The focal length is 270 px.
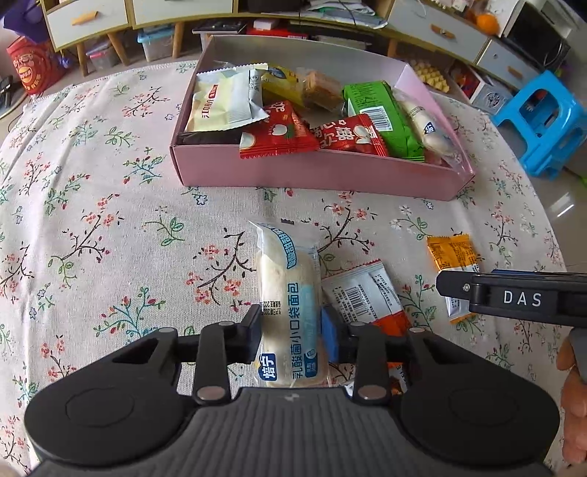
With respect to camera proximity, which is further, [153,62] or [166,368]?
[153,62]

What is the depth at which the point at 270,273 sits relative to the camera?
0.148 meters

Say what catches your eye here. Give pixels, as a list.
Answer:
- floor [565, 205]

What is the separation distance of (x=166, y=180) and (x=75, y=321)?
127 millimetres

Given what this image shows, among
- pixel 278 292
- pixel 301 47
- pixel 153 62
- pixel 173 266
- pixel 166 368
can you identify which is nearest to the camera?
pixel 166 368

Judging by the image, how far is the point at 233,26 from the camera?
2.297 ft

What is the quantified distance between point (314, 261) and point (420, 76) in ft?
3.874

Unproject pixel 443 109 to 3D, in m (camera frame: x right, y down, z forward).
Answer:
(0.216, -0.198, 0.307)

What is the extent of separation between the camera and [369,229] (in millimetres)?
203

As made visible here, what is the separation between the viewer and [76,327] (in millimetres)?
139

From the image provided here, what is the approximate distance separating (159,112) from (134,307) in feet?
0.626

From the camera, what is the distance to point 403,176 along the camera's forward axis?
0.198 m

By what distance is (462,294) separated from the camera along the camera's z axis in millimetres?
142

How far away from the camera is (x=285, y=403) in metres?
0.057

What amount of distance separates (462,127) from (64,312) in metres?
0.482

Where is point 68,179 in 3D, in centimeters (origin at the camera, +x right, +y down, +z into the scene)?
(-20.3, -6.4, 18.1)

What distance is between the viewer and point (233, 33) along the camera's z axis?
71.3 centimetres

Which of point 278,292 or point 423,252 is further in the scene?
point 423,252
